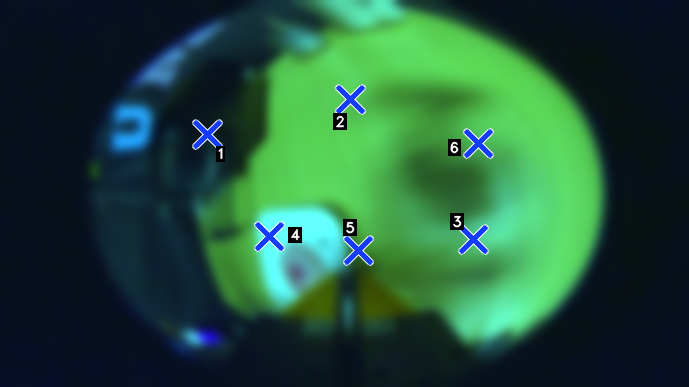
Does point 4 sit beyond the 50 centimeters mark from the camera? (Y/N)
N
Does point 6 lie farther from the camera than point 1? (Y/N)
N
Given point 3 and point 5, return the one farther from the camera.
point 5
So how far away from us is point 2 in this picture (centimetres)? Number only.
16
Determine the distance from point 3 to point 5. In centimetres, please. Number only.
11
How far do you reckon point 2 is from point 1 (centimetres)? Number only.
20
